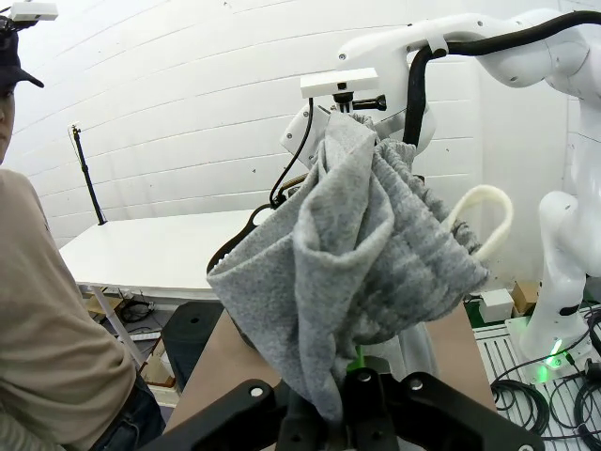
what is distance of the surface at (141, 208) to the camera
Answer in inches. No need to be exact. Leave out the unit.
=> 80
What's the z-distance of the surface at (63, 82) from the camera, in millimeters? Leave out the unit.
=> 1739
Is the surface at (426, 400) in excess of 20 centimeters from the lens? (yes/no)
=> no
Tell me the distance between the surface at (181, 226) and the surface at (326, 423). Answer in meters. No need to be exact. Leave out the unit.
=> 1.41
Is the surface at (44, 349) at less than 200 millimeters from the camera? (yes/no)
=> no
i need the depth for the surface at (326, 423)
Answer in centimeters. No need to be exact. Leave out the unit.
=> 9
